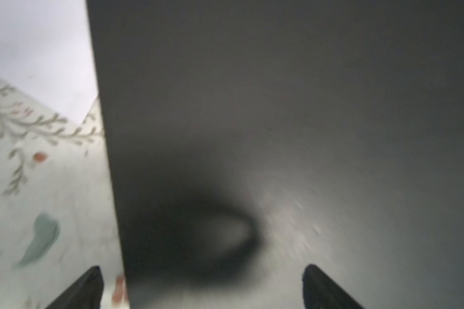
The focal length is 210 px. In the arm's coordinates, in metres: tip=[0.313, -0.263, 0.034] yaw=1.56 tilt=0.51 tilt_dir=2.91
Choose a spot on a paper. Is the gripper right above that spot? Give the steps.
Paper: pixel (9, 15)
Where the gripper would land: (196, 261)
Offset right in the picture ≈ -0.089 m
Offset up in the picture ≈ 0.115 m
Picture right, in the arm's axes = (cos(yaw), sin(yaw)) = (cos(1.56), sin(1.56)) = (0.011, 1.000)
Picture up, in the arm's axes = (-sin(yaw), cos(yaw)) = (-1.000, 0.011)
Move = offset right · picture right + offset up · picture up = -0.089 · (0.011, 1.000) + 0.115 · (-1.000, 0.011) = (-0.116, -0.088) m
New position = tip + move = (0.313, -0.263) + (-0.116, -0.088) = (0.197, -0.351) m
Length of the move = √((-0.116)² + (-0.088)²) = 0.146 m
Lined up (within 0.02 m)? 0.146 ≥ 0.02, so no
